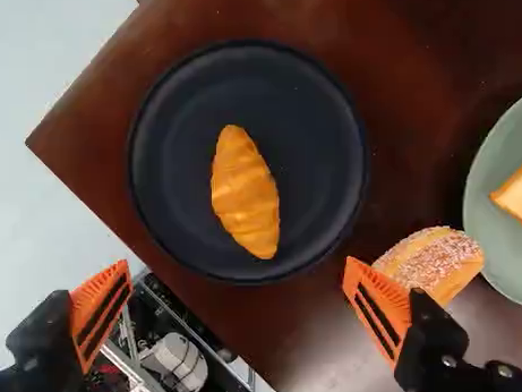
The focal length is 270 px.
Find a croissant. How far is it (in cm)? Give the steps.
Location: (246, 192)
Opposite edges: (245, 130), (245, 248)
Size in pixels = 248 - 130 = 118 px
Physical size ≈ 12.2 cm
Depth = focal length · physical size / size in pixels = 270 · 12.2 / 118 = 27.9 cm
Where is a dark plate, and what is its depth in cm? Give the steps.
Location: (318, 111)
Opposite edges: (141, 218), (351, 108)
Size in pixels = √((351 - 141)² + (218 - 108)²) = 237 px
Physical size ≈ 25.4 cm
Depth = focal length · physical size / size in pixels = 270 · 25.4 / 237 = 28.9 cm
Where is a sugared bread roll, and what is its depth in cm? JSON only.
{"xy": [431, 260], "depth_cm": 25.6}
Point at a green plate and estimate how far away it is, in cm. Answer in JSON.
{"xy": [508, 162], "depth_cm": 28.0}
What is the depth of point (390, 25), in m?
0.271
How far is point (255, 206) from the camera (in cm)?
26.5
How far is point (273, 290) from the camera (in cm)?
32.8
